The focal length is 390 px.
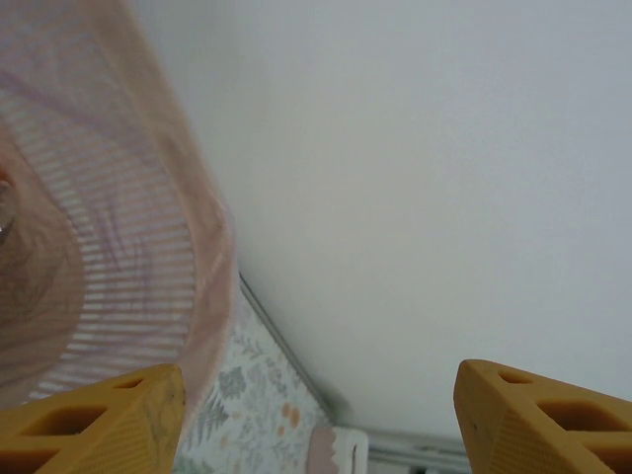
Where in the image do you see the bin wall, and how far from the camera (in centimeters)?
(109, 247), 19.8 centimeters

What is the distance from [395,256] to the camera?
59.2 centimetres

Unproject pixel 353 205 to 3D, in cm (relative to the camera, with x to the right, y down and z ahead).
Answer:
(5.8, -4.4, 55.1)

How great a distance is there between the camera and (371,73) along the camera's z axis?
42.6cm

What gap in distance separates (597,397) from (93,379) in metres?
0.209

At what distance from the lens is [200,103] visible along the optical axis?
51.0 cm

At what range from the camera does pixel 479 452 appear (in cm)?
8.2

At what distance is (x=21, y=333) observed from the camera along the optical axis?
0.763 ft

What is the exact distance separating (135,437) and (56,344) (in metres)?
0.184

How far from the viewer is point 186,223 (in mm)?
175

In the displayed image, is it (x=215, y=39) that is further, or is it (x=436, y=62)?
(x=215, y=39)

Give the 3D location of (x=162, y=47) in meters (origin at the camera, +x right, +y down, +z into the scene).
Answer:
(-0.184, -0.233, 0.475)

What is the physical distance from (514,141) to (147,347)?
16.62 inches

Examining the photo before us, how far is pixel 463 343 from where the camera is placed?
68.5 centimetres

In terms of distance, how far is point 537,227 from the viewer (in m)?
0.494

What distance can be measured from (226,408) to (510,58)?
60.0 cm

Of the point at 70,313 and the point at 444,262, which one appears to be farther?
the point at 444,262

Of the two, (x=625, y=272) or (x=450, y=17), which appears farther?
(x=625, y=272)
